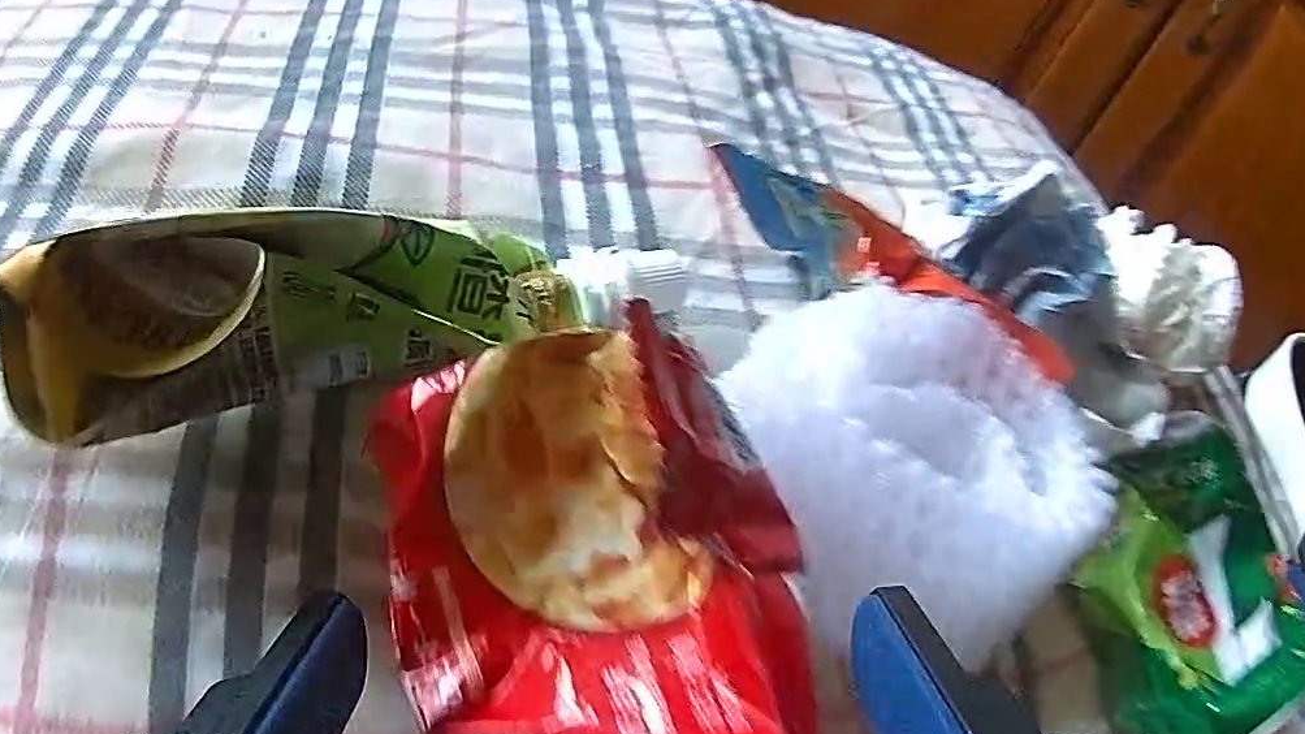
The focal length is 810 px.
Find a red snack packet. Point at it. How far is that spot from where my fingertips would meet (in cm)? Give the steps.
Where the fingertips would meet: at (600, 598), depth ≈ 13.1 cm
Red snack packet: at (592, 605), depth ≈ 11.6 cm
Forward = object depth - fingertip depth = 11.6 - 13.1 = -1.5 cm
Right of the fingertips ≈ -0.1 cm
Down from the fingertips ≈ -0.3 cm
Straight-line distance = √(forward² + right² + down²) = √((-1.5)² + (-0.1)² + (-0.3)²) = 1.5 cm
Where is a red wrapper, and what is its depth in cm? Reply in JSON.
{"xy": [557, 706], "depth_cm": 10.8}
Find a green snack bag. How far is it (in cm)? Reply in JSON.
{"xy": [1200, 629], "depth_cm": 15.1}
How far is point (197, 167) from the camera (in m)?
0.186
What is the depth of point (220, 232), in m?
0.118
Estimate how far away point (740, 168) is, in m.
0.175
